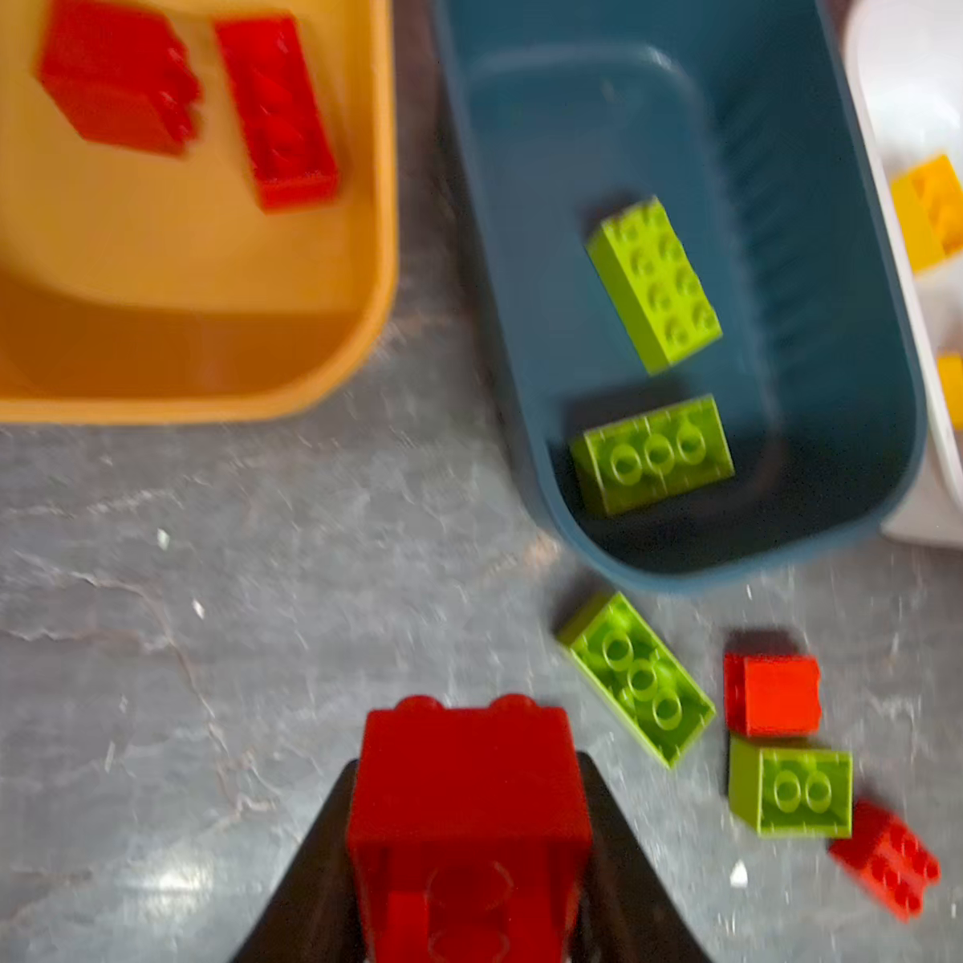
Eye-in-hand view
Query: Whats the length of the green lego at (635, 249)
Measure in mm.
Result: 66 millimetres.
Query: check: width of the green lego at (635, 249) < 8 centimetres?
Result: yes
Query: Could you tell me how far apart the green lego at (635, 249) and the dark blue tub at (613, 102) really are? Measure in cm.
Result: I'd say 8.1 centimetres.
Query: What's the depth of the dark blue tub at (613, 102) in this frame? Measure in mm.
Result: Roughly 266 millimetres.
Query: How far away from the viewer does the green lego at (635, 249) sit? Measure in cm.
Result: I'd estimate 24.1 centimetres.
